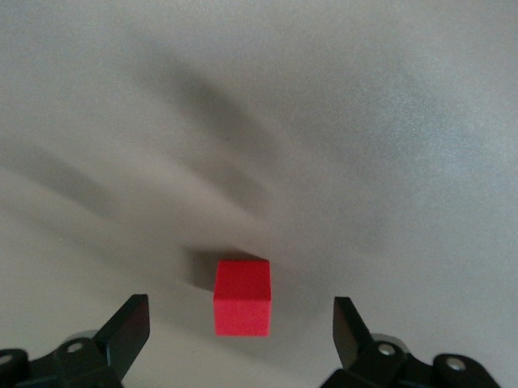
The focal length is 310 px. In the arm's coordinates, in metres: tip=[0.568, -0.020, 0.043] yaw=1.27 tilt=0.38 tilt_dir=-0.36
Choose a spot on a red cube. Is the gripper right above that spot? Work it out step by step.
Red cube: pixel (244, 284)
Going straight down, the gripper lands at: (244, 286)
Offset right in the picture: about 0.000 m
Offset up in the picture: about -0.002 m
Picture right, in the arm's axes = (cos(yaw), sin(yaw)) = (cos(1.27), sin(1.27)) = (0.296, 0.955)
Picture up, in the arm's axes = (-sin(yaw), cos(yaw)) = (-0.955, 0.296)
Move = offset right * picture right + offset up * picture up = 0.000 * (0.296, 0.955) + (-0.002) * (-0.955, 0.296) = (0.002, -0.001) m
New position = tip + move = (0.568, -0.020) + (0.002, -0.001) = (0.570, -0.021) m
Length of the move = sqrt(0.002^2 + (-0.001)^2) = 0.002 m
Lined up (within 0.02 m)? 0.002 < 0.02, so yes
